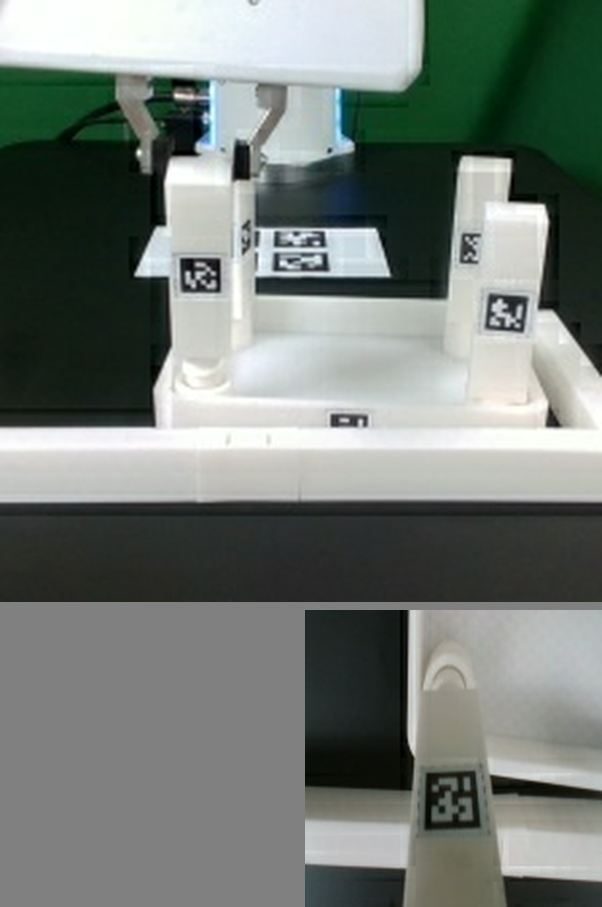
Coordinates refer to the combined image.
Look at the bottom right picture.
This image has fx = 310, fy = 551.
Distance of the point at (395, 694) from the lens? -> About 21.6 centimetres
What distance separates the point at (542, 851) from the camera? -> About 20.9 centimetres
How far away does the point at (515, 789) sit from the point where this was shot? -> About 23.0 centimetres
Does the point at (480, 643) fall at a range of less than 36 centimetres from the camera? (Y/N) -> Y
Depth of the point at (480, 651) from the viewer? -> About 20.6 centimetres
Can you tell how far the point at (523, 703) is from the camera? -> About 21.4 centimetres
